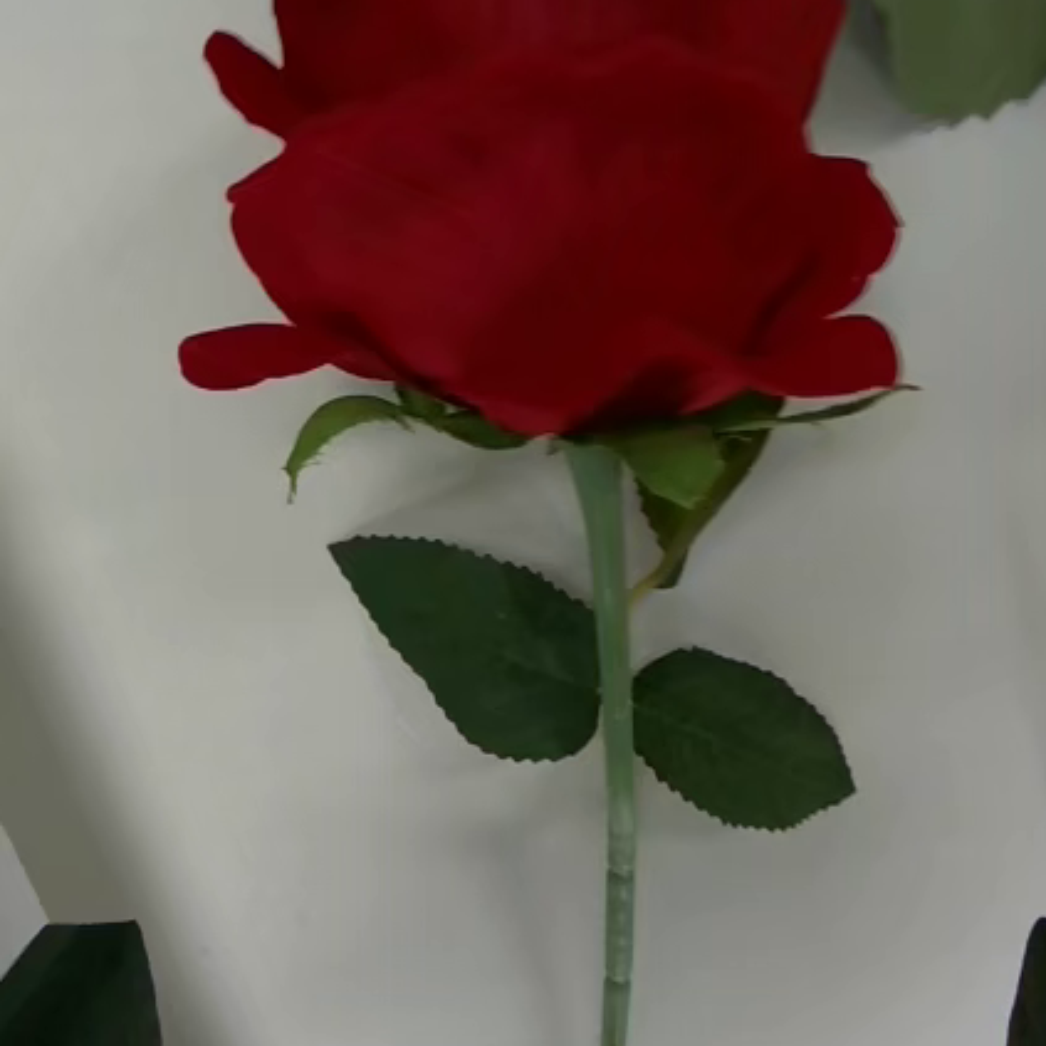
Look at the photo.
Find which of the broad serrated leaf at pixel (730, 743) and the red rose at pixel (678, 154) lies farther from the camera. Answer: The farther one is the broad serrated leaf.
Let's figure out how wide the broad serrated leaf at pixel (730, 743) is. I need it in centimetres. No need to be exact. Answer: Approximately 3 cm.
